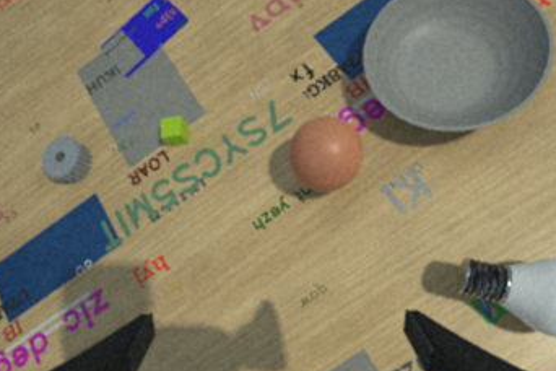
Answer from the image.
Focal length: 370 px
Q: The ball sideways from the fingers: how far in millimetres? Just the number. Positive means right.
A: 33
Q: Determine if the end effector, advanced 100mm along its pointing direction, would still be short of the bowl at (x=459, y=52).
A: Yes.
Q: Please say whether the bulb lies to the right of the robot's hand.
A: Yes.
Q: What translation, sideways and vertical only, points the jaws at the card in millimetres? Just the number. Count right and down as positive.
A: -136, -141
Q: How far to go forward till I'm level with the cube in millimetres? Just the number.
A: 214
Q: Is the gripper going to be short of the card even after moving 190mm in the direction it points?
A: Yes.
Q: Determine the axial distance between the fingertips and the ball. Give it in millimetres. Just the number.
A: 135
